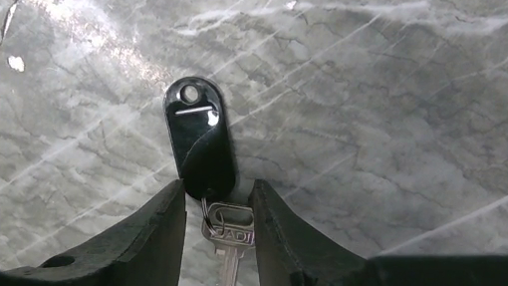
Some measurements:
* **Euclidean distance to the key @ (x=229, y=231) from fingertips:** 2.1 cm
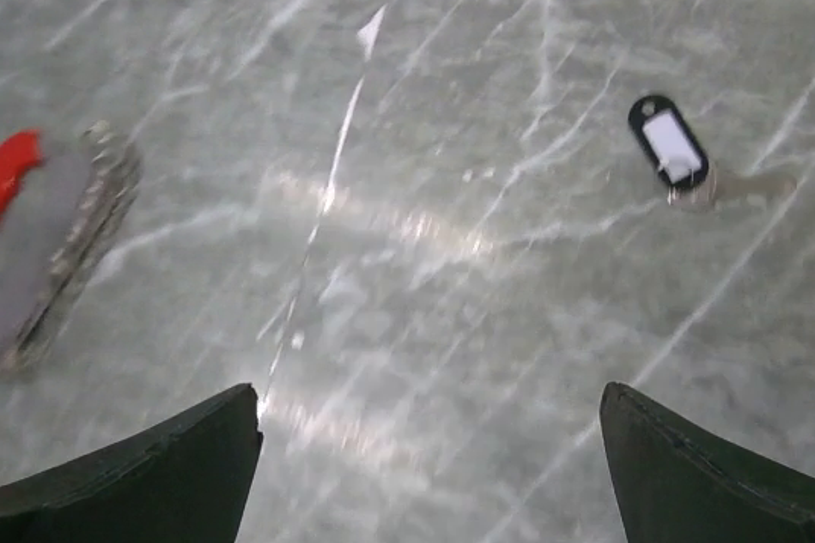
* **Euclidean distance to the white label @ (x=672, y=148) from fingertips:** 19.0 cm
